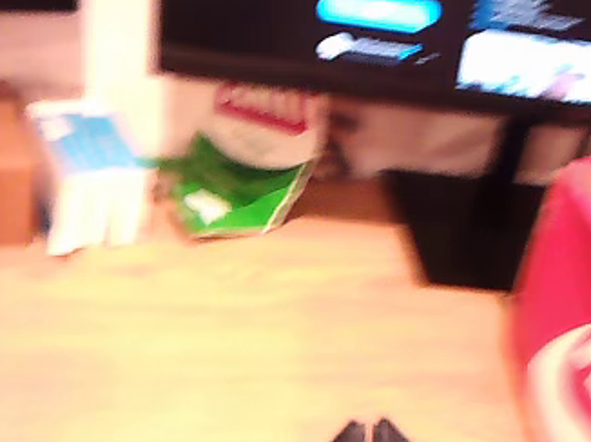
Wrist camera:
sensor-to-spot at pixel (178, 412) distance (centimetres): 40.0
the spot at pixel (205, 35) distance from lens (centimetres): 49.7
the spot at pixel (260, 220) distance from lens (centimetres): 57.6
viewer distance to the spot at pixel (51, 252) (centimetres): 51.2
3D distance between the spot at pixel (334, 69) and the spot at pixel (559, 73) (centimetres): 14.3
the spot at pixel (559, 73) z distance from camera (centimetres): 51.6
